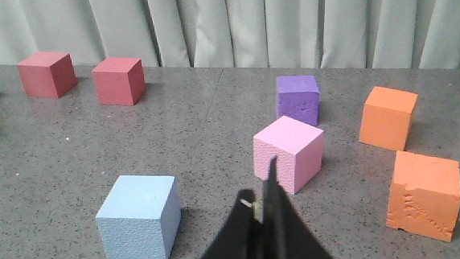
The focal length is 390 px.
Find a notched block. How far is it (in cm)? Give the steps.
Location: (426, 191)
Edge pixels: (419, 234), (432, 157)
Span in the image = √((432 - 419)² + (234 - 157)²) = 78 px
Actual span ≈ 8.2 cm
Distance = focal length · actual span / span in the image = 390 · 8.2 / 78 = 41.0 cm
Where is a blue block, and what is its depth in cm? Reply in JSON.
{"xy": [138, 217], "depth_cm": 35.9}
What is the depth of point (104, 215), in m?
0.36
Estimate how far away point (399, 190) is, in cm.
39.6
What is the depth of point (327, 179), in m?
0.49
